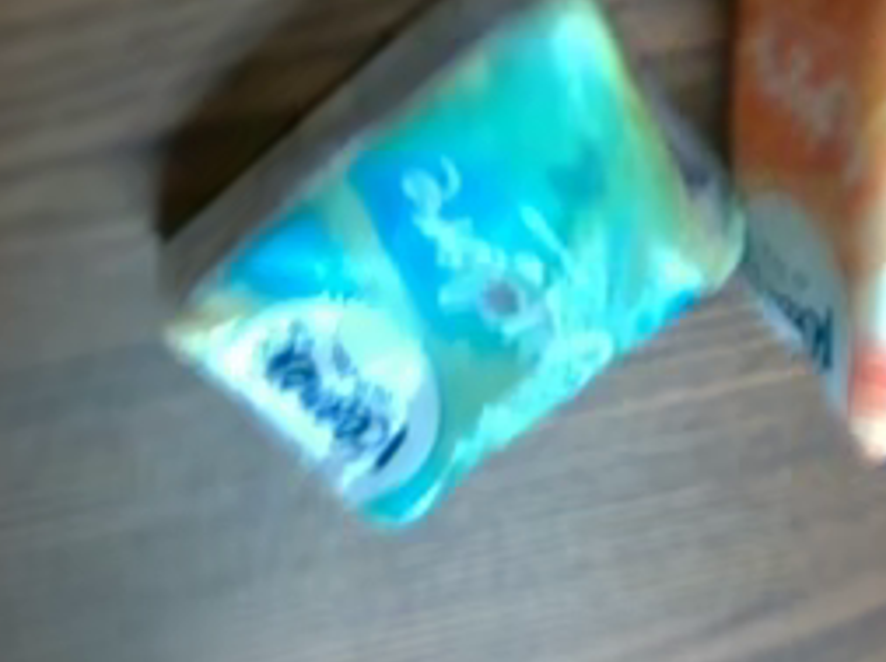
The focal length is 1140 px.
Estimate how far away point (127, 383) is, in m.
0.19
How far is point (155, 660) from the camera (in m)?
0.22
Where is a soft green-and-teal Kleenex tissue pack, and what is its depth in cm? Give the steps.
Pixel: (478, 225)
Endpoints: (243, 401), (643, 94)
Size in pixels = √((643 − 243)² + (401 − 94)²) = 504 px
Physical size ≈ 6.8 cm
Depth = focal length × physical size / size in pixels = 1140 × 6.8 / 504 = 15.4 cm
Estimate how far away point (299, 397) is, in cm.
15.7
